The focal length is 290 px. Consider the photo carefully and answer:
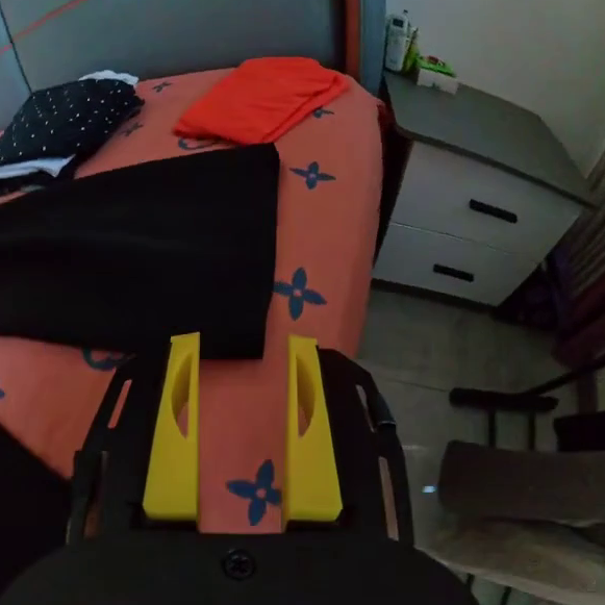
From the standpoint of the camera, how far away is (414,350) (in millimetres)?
908

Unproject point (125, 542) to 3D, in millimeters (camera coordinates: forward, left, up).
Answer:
(35, 31, -45)

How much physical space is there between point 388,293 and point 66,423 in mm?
963

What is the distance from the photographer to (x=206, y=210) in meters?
0.31

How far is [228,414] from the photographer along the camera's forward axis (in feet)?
0.74

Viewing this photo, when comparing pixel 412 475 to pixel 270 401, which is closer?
pixel 270 401

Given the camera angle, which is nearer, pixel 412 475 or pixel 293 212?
pixel 293 212

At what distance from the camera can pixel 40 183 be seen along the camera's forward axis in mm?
370

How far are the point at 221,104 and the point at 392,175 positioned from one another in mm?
400

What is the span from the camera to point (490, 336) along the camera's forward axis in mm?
929

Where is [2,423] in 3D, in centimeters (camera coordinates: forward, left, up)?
(19.2, 33.3, -13.2)

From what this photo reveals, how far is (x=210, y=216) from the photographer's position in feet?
1.00

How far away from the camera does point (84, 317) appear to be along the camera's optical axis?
247 millimetres

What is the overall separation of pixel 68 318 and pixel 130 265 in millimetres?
93

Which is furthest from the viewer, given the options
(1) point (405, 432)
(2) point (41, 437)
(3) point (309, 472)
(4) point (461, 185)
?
(1) point (405, 432)

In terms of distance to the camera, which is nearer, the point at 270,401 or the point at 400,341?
the point at 270,401

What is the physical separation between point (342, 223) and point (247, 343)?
17.9cm

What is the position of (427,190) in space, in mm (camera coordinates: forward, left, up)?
(611, -283, 246)

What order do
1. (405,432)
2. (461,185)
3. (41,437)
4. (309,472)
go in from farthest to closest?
(405,432) → (461,185) → (41,437) → (309,472)

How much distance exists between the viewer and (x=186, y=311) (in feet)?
0.83

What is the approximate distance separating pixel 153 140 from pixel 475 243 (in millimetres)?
760

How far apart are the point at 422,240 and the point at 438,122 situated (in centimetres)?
30.1

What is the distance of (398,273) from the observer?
2.850ft
